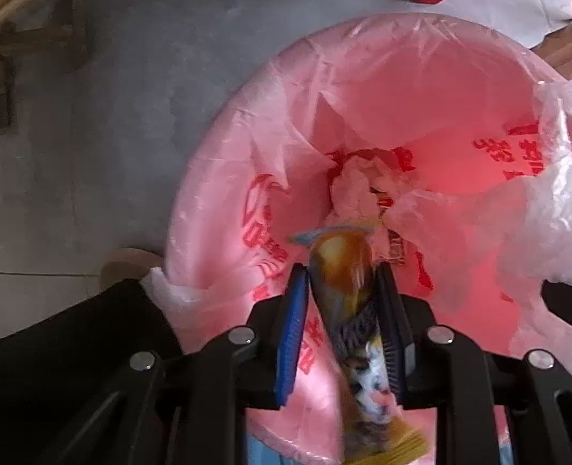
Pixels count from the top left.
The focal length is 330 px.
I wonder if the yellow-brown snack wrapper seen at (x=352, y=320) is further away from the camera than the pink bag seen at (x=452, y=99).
No

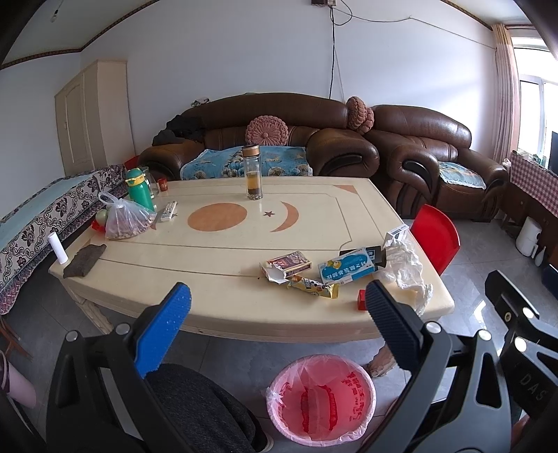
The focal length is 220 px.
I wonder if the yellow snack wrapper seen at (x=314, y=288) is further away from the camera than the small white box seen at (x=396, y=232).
No

